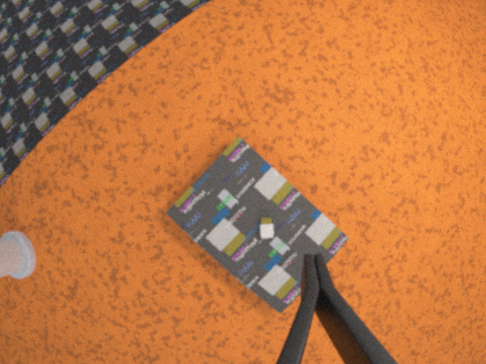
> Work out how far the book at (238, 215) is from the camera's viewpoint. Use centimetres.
Close to 43.1 centimetres.
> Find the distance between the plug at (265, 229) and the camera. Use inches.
That's 16.6 inches.
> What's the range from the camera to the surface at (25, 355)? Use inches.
Roughly 16.9 inches.
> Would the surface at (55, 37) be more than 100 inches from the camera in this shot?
no
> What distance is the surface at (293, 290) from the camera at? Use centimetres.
It's about 42.7 centimetres away.
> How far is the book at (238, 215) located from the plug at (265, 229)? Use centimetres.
Just about 4.6 centimetres.
